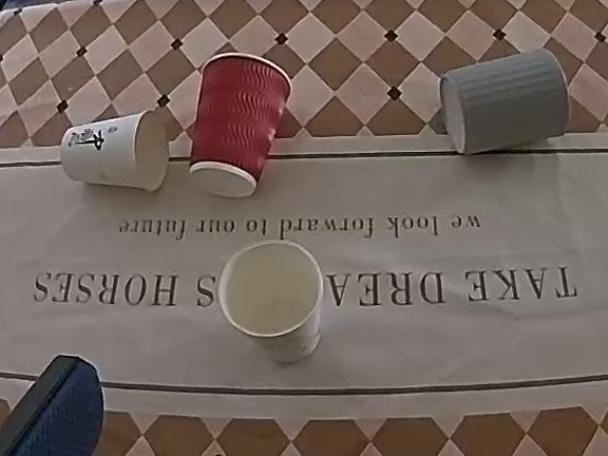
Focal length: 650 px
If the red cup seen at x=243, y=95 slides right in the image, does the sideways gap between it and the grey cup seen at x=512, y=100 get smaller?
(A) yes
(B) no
A
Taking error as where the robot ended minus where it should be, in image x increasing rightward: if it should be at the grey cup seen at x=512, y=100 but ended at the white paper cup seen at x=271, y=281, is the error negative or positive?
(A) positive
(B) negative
B
